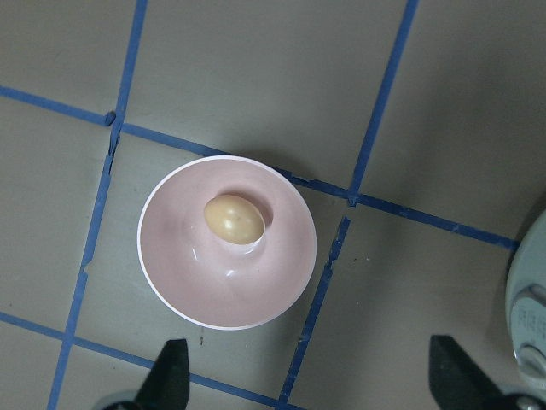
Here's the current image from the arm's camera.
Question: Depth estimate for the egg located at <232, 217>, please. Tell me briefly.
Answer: Seen from the camera, the egg located at <232, 217> lies at a depth of 13.3 inches.

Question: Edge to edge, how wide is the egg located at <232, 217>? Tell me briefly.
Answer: The egg located at <232, 217> measures 2.2 inches across.

